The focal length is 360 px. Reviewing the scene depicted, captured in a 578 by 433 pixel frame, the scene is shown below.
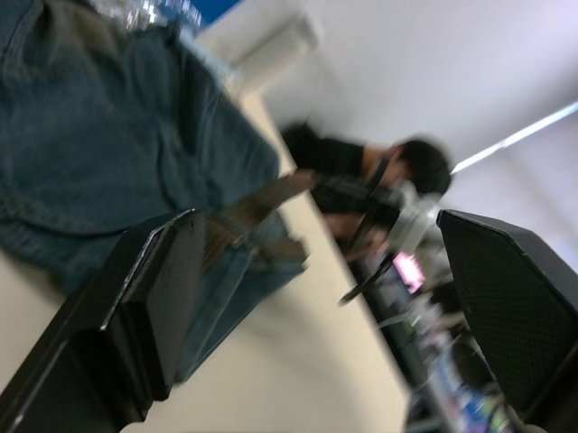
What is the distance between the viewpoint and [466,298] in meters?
0.088

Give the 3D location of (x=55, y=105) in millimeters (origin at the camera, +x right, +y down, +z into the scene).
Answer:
(-158, -75, 239)

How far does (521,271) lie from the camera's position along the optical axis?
67 millimetres

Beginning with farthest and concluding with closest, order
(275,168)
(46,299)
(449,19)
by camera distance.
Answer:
(449,19) → (275,168) → (46,299)

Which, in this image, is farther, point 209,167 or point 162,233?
point 209,167

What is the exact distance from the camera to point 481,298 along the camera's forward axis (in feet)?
0.263

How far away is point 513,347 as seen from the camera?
0.069m

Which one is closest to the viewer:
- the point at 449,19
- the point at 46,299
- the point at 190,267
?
the point at 190,267

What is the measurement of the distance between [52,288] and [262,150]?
327mm

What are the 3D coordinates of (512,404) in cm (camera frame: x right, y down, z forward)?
(4.5, 3.7, 7.0)

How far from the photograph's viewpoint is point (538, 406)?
0.208ft

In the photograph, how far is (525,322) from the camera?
0.216 ft

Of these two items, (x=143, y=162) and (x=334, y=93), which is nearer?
(x=143, y=162)

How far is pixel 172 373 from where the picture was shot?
0.238 ft

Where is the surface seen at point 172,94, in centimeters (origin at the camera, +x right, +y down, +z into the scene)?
(-12.2, -12.9, 37.6)

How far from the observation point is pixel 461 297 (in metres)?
0.092

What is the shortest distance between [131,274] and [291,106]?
0.843 m

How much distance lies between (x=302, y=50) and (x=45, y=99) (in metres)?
0.497

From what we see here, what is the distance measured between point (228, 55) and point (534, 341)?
2.141 ft

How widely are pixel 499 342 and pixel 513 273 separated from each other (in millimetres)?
16

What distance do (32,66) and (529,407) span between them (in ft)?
0.969

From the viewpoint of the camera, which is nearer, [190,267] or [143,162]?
[190,267]

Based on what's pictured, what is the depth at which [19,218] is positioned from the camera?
0.189 meters
